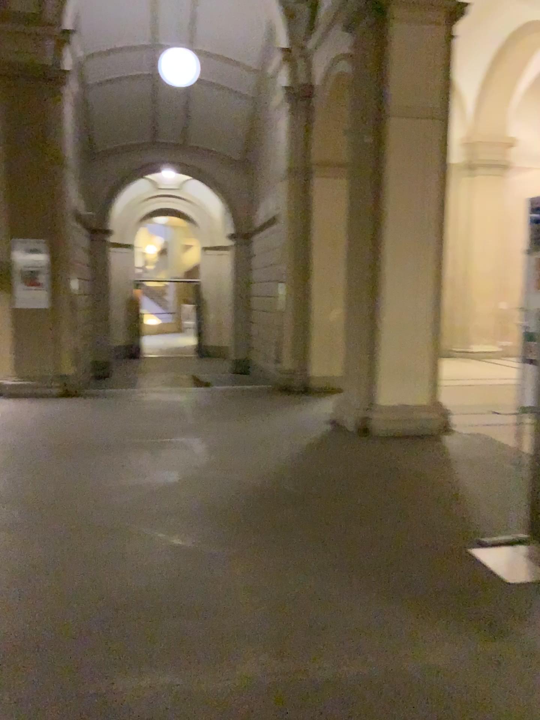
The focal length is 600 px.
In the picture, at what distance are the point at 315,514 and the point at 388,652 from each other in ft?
4.82

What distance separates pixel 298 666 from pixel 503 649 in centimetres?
84

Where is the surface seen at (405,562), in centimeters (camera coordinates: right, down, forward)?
(72, 111, 316)

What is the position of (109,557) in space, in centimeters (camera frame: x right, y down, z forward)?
(-84, 108, 315)

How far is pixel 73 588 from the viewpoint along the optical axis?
283cm

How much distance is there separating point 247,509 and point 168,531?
1.96 ft

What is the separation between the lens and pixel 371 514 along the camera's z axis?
12.5 feet

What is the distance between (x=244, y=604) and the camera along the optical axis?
270 cm

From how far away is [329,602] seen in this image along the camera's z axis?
9.00ft

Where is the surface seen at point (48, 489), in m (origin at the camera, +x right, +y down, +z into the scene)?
(-1.55, 0.96, 4.20)

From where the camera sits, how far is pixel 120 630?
249 centimetres

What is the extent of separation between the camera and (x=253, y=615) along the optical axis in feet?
8.57

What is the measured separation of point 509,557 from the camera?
3.06m

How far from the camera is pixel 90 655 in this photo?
2.32 m

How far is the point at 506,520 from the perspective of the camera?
12.4ft
